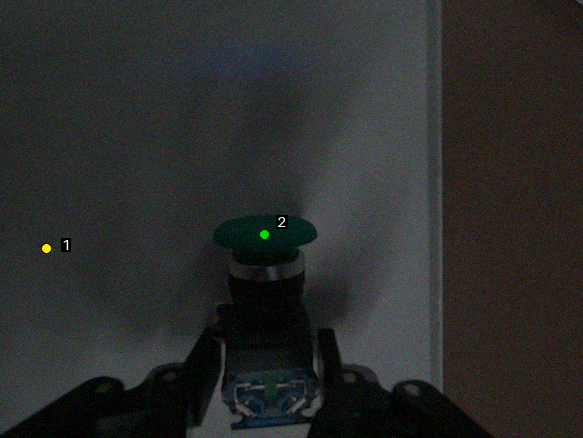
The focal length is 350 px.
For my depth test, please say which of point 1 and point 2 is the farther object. point 1
